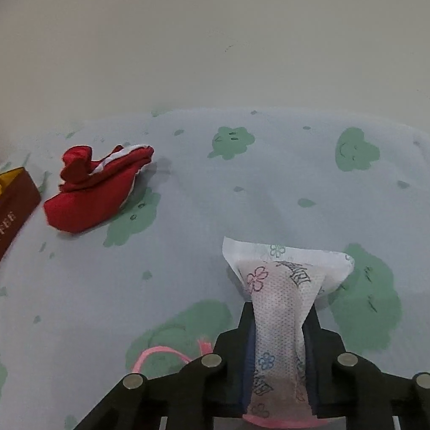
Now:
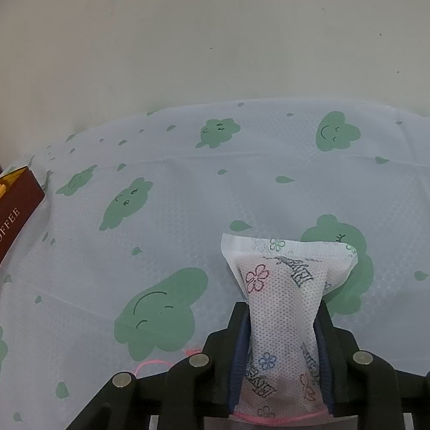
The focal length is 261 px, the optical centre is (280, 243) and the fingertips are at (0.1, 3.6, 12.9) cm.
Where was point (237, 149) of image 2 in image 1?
[253, 162]
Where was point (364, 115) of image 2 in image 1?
[382, 133]
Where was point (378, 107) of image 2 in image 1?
[395, 125]
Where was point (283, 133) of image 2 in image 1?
[300, 148]
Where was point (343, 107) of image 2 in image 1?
[361, 123]
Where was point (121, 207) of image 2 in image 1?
[127, 222]
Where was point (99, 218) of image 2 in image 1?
[102, 231]
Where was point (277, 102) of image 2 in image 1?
[292, 112]
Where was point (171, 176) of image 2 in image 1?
[181, 189]
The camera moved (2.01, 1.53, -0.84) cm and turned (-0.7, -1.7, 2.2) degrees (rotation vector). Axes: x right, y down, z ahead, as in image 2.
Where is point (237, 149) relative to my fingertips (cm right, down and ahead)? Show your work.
In image 1: (253, 162)
Lens distortion: small
Without the rotation = (253, 162) rotated by (0.7, 1.7, -2.2) degrees = (258, 160)
Shift in x = 258 - 237 = 21 px
Pixels from centre = 258 - 280 = -22 px
Depth = (focal length * move right - pixels from centre * move ahead) / shift = (261 * 2.01 - (-22) * (-0.84)) / 21 = (524.61 - 18.48) / 21 = 506.13 / 21 = 24.1 cm
Right of the camera: about -4.2 cm
Down from the camera: about -9.2 cm
From the fingertips = (right, down, depth) - fingertips = (-4.2, -9.2, 24.1) - (0.1, 3.6, 12.9) = (-4.3, -12.8, 11.2) cm
Between the fingers? no
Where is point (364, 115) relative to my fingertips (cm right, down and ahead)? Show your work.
In image 1: (382, 133)
Lens distortion: too large to triangulate
Depth: about 25.6 cm
Right of the camera: about 9.4 cm
Down from the camera: about -14.3 cm
From the fingertips = (right, down, depth) - fingertips = (9.4, -14.3, 25.6) - (0.1, 3.6, 12.9) = (9.3, -17.9, 12.7) cm
Between the fingers? no
